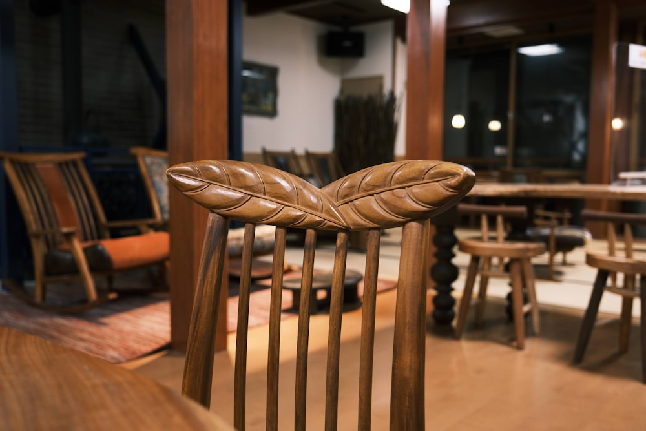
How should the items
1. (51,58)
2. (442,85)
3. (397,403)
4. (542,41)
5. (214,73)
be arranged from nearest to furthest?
1. (397,403)
2. (214,73)
3. (442,85)
4. (51,58)
5. (542,41)

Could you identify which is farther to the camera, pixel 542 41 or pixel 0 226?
pixel 542 41

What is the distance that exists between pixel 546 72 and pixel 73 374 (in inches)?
395

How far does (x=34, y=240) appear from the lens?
3896 mm

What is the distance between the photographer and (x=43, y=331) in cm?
330

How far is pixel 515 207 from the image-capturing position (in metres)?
3.71

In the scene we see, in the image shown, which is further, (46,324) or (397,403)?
(46,324)

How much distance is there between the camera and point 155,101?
8398 millimetres

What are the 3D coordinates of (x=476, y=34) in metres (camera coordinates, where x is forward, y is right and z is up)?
(9.75, 2.61, 3.07)

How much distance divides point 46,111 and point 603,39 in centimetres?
733

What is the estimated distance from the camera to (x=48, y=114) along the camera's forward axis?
7.38 m

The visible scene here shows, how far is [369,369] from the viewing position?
2.94 feet

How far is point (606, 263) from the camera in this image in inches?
107

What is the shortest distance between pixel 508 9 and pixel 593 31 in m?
1.24

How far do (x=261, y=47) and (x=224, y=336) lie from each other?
6.50 meters

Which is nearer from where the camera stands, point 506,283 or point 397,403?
point 397,403

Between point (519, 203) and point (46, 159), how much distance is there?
11.0ft

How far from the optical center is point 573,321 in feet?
12.2

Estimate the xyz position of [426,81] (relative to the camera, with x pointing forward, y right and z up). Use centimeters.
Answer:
(407, 73, 95)

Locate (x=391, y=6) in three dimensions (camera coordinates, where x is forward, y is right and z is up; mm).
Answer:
(3842, 456, 1402)

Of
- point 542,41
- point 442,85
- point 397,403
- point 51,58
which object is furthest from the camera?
point 542,41

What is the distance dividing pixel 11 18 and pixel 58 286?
214cm

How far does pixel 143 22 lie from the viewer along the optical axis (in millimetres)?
8109
